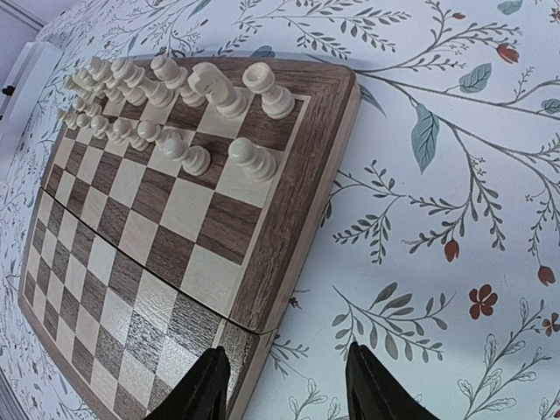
How far is the board at [222, 238] from where the fingertips are?
Roughly 7.3 centimeters.
Along the hand's own axes, what displacement gets it to the pawn at [257, 162]?
1.2 centimeters left, 4.9 centimeters up and 6.8 centimeters forward in the gripper frame.
